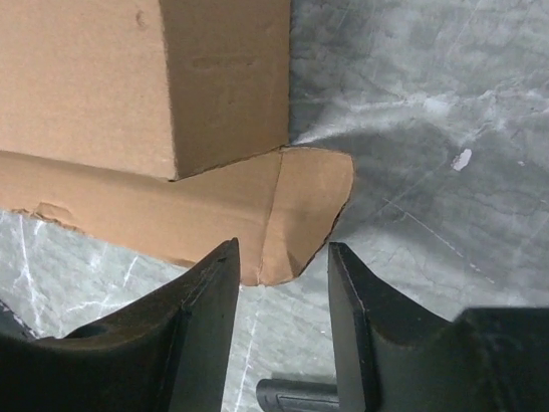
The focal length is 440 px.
Compare the depth of point (206, 400) and point (409, 188); which is closer to the camera? Point (206, 400).
Could you estimate how far point (527, 50) is from the camera? Roughly 0.122 m.
How far into the scene is point (313, 144), counting from the camera? Roughly 0.172 m.
How far away from the viewer does point (42, 24) sit? Roughly 0.139 m.
Straight-line distance, point (313, 144) to point (409, 188)? Roughly 0.042 m.
the depth at point (65, 150)? Roughly 0.150 m.
Range to point (393, 42)? Roughly 0.143 m.
